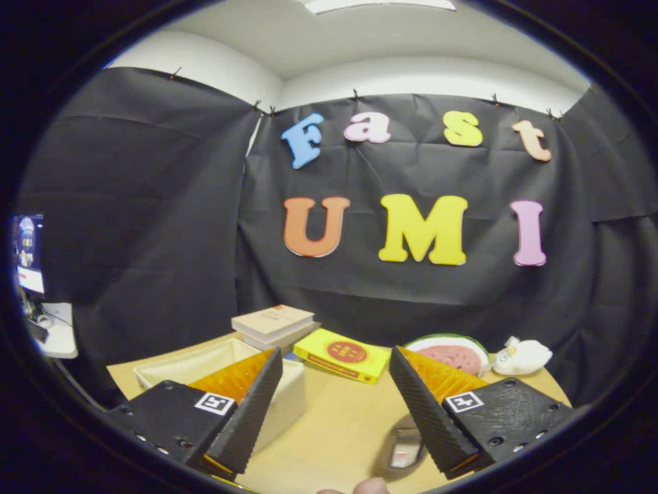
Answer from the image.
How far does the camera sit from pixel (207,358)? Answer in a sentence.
That's 36.2 centimeters.
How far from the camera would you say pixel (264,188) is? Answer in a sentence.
It's 113.4 centimeters away.
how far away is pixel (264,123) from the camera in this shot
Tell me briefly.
Close to 118.4 centimeters.
